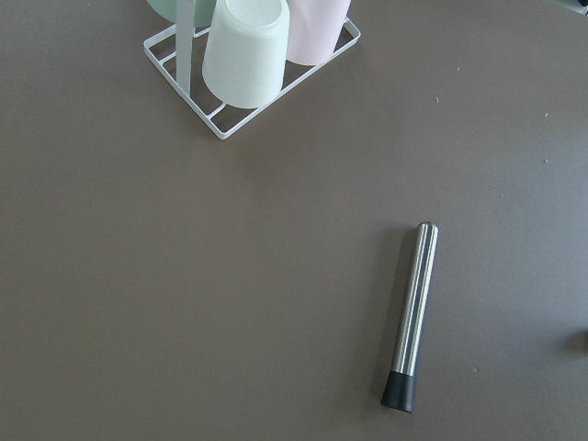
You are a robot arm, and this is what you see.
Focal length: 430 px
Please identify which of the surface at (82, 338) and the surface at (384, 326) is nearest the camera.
The surface at (82, 338).

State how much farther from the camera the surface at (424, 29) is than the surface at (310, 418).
15.2 cm.

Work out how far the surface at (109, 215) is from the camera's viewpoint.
42.4 cm.

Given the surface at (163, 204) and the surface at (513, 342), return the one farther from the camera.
The surface at (513, 342).

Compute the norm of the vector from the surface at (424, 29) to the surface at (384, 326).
40.1 cm.

